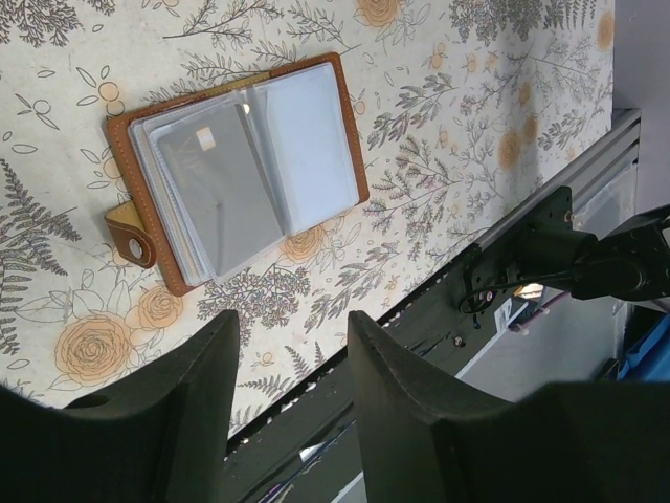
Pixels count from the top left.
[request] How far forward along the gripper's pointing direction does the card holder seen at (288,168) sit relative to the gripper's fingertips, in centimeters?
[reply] Estimated 13.9 centimeters.
